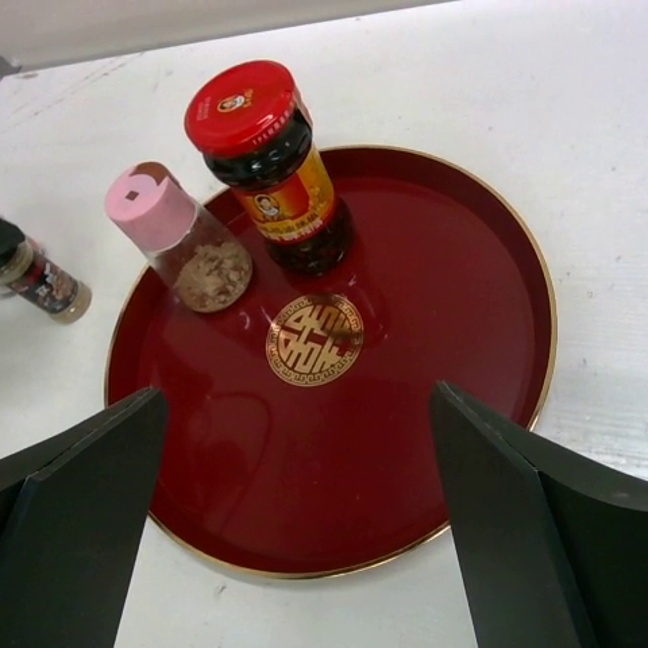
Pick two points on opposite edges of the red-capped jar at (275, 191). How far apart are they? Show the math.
Real size ≈ 14.1 cm
Opposite edges: (224, 70), (311, 275)
Size in the image = √((311 − 224)² + (275 − 70)²) = 223 px
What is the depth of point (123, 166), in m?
0.528
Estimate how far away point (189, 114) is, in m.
0.294
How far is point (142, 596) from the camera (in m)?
0.324
